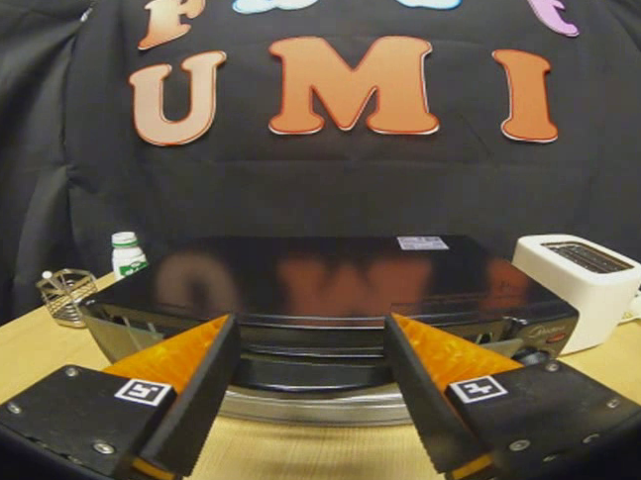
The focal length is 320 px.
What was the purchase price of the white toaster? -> The price of the toaster cannot be determined from the photograph.
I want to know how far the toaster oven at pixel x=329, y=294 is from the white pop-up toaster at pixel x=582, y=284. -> I get 29.5 cm.
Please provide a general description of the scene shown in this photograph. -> A glossy black appliance stands on a light wooden surface, with a white toaster to its right and a small bottle and a metal wire holder to its left. Large colourful letters are attached to the dark fabric hanging behind them. The two fingers of a gripper extend into the foreground.
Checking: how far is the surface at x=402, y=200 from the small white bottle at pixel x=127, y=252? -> Around 52.6 cm.
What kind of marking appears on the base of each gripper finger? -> A square black-and-white marker.
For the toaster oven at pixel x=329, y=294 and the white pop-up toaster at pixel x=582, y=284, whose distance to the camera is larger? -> That's the white pop-up toaster.
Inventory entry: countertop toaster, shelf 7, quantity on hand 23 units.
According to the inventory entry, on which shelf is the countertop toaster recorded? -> Shelf 7.
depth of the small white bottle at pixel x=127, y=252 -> Around 38.2 cm.
